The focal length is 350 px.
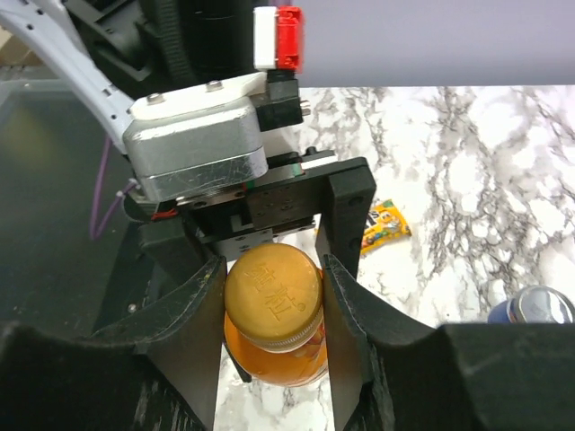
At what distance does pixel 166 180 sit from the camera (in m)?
0.11

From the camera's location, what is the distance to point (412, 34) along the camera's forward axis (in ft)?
1.96

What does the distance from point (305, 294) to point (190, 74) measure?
13.0cm

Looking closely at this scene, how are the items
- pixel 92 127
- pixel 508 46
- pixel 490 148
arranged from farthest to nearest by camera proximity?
pixel 92 127 → pixel 508 46 → pixel 490 148

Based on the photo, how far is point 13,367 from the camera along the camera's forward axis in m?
0.04

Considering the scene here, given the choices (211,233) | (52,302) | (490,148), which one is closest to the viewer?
(211,233)

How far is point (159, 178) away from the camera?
10.9 centimetres

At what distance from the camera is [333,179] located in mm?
164

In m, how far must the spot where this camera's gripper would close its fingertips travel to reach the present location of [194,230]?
0.06

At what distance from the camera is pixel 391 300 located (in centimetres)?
45.7

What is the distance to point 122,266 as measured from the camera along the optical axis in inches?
20.44

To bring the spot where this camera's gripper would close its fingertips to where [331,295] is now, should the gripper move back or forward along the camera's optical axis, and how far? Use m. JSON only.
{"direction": "back", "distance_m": 0.038}

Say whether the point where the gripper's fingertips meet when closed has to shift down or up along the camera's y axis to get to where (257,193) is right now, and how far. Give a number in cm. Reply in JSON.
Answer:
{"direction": "up", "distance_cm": 3.0}

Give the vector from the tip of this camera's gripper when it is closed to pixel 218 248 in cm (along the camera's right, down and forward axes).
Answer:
(-3.7, -0.1, 6.4)

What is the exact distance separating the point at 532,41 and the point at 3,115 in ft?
3.32

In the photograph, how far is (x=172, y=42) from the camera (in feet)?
0.56

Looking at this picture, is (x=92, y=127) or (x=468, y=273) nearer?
(x=468, y=273)

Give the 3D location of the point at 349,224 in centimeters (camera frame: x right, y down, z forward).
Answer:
(3.1, 0.4, 18.0)

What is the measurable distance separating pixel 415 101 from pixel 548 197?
0.861 feet

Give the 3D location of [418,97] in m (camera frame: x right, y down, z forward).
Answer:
(0.230, -0.215, 0.628)

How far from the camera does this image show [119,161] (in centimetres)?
62.2

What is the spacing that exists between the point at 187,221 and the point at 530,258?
47.6cm

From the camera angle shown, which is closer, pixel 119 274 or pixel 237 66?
pixel 237 66

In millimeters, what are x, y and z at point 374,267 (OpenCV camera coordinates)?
(115, 68, 482)

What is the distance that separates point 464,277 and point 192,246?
0.41 m

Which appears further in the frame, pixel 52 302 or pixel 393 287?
pixel 52 302

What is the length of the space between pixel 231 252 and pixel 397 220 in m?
0.32
